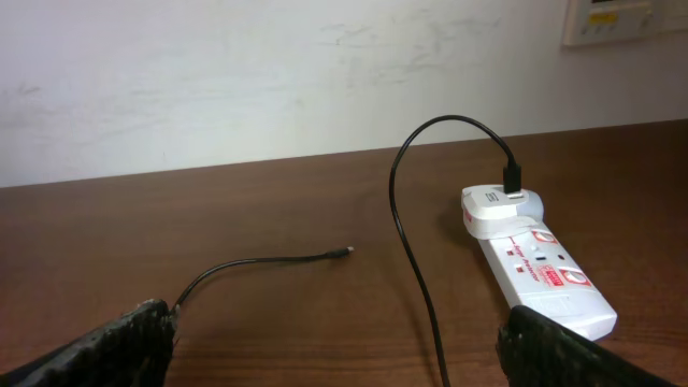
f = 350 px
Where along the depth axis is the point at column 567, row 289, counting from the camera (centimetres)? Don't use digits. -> twenty-seven centimetres
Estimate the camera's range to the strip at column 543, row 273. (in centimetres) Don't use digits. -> twenty-nine centimetres
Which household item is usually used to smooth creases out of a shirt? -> An iron
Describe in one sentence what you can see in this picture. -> A black cable is plugged into an adapter on a white power strip lying on a brown table, its other end resting free on the tabletop, with dark gripper fingers at the bottom edge.
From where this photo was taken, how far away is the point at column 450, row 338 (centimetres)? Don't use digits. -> twenty-eight centimetres
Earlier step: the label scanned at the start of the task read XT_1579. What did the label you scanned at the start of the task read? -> XT_1579
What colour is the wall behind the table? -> White
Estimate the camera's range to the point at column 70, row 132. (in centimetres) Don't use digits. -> sixty-two centimetres
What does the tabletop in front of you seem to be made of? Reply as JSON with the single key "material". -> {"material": "wood"}
